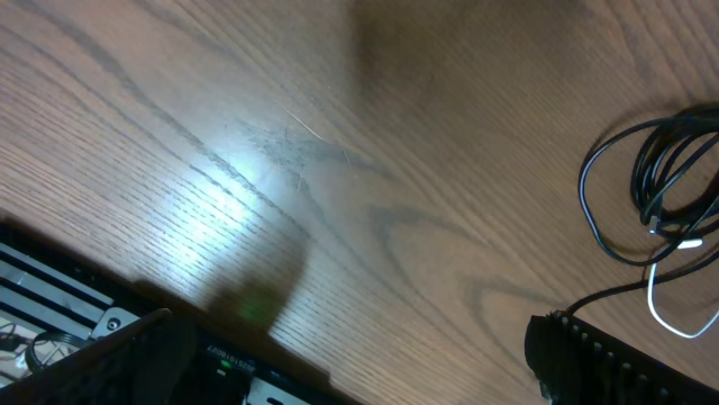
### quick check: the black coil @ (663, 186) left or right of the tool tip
right

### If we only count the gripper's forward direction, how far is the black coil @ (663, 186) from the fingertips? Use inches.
8.3

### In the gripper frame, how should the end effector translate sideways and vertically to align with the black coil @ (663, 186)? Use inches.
right 10.0 and down 1.9

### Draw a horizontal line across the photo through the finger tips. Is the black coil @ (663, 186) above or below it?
above

